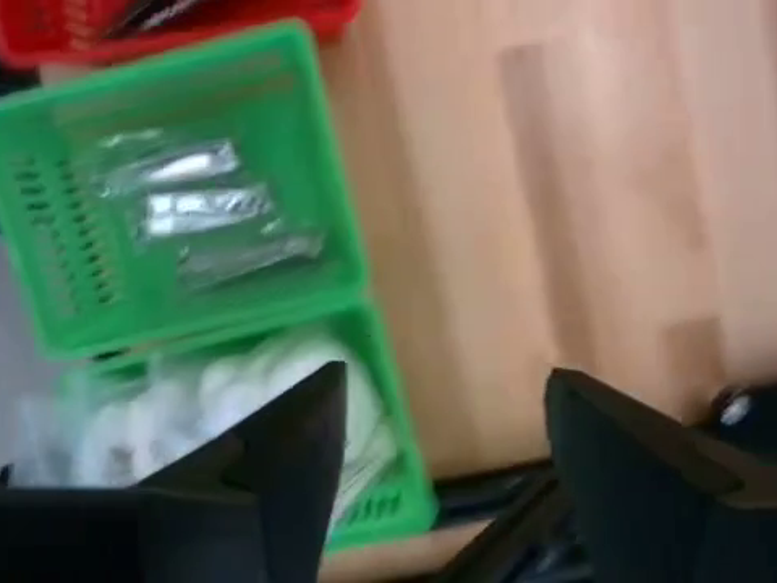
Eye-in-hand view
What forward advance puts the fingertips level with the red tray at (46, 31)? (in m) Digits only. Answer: 0.163
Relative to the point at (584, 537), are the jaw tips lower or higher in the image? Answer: higher
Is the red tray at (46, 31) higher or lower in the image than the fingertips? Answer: higher
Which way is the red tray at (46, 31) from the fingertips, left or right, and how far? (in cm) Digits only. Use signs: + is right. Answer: -16.9
